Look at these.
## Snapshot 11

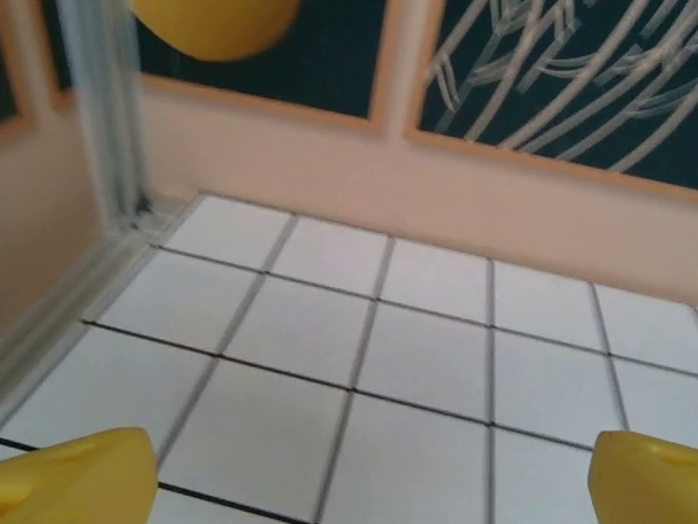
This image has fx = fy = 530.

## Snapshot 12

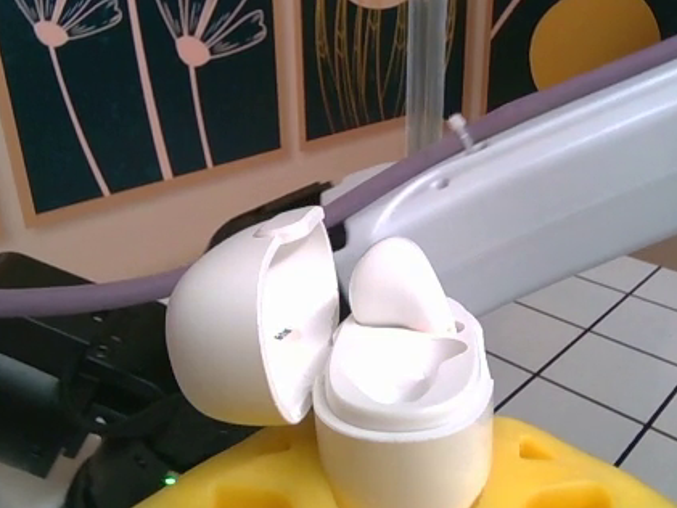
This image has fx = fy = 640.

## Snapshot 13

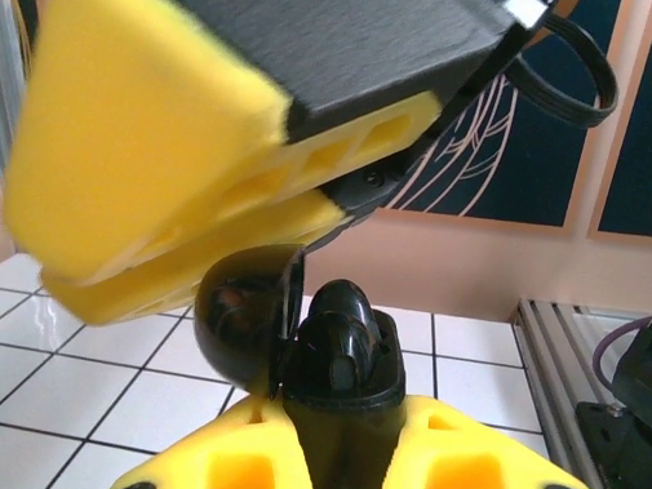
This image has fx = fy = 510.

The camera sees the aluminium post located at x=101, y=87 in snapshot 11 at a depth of 18.6 inches.
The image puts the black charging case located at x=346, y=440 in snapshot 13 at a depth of 3.1 inches.
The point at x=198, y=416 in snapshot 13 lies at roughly 18.5 inches from the camera.
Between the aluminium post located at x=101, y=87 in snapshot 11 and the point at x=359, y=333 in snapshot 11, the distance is 12.4 inches.
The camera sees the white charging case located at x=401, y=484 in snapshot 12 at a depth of 2.6 inches.
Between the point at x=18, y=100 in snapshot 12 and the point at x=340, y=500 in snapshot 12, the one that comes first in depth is the point at x=340, y=500 in snapshot 12.
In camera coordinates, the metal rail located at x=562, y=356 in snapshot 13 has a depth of 23.2 inches.
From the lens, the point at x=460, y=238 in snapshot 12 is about 8.0 inches away.
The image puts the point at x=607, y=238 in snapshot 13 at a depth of 25.9 inches.
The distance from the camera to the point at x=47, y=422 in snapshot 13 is 17.7 inches.
